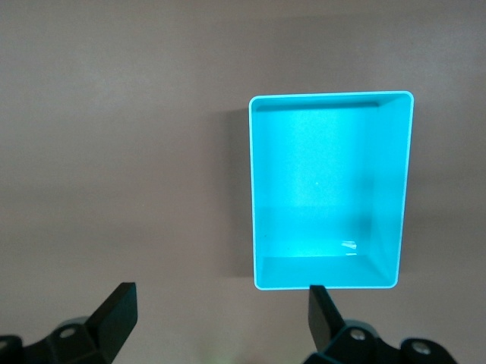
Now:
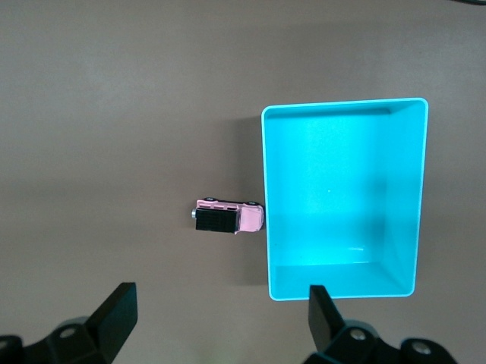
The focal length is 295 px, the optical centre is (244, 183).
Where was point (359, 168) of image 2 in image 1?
[347, 162]
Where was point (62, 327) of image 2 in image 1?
on the gripper
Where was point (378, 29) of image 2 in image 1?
[369, 21]
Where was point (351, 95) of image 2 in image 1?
[341, 88]
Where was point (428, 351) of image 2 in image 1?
on the gripper
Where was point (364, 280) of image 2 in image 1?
[350, 273]
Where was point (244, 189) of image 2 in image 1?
[233, 183]
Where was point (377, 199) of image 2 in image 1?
[365, 193]
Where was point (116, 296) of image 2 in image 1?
on the gripper
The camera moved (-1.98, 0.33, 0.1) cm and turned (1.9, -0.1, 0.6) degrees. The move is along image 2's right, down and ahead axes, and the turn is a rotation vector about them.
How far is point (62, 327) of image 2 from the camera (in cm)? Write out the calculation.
Same point in image 1: it moves with the camera, so can't triangulate
Depth by eye ≈ 10.7 cm
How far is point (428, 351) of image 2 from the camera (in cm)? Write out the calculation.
Same point in image 1: it moves with the camera, so can't triangulate
Depth by eye ≈ 9.3 cm
